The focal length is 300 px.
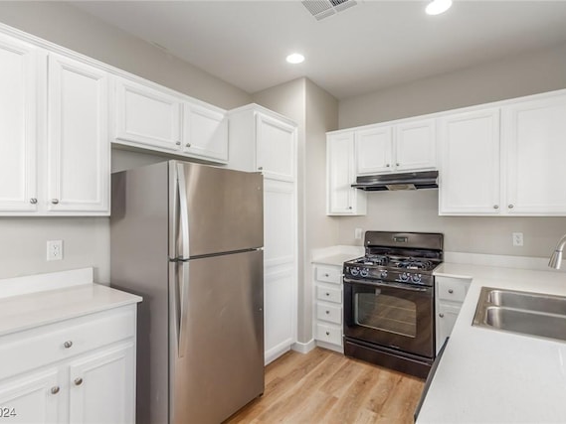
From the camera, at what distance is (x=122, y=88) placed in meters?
1.97

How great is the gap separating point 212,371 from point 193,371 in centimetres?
14

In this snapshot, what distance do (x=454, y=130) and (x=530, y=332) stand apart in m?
1.79

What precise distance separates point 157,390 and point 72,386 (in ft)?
1.46

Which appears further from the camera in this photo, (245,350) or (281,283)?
(281,283)

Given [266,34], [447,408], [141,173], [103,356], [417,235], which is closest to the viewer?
[447,408]

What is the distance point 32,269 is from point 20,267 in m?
0.06

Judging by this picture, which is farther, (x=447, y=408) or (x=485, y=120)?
(x=485, y=120)

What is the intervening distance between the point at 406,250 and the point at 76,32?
3.31m

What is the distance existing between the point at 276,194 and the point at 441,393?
2.13 m

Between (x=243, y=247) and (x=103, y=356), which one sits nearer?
(x=103, y=356)

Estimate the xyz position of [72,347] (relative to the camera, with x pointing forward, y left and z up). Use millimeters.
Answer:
(1426, 1009, -647)

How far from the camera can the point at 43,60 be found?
5.36 ft

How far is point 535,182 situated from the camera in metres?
2.36

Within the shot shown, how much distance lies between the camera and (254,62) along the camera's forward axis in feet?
9.18

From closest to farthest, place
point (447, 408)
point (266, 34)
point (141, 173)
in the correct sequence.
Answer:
1. point (447, 408)
2. point (141, 173)
3. point (266, 34)

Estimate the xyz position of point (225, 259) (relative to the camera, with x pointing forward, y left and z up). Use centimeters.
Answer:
(191, 37, -30)

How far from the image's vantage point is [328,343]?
303 cm

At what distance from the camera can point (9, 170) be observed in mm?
1530

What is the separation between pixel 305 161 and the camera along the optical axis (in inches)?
120

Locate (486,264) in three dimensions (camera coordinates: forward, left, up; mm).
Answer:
(2766, -1839, -476)

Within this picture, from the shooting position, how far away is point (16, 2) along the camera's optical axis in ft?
5.80

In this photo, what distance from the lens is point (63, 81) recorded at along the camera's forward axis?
1710mm
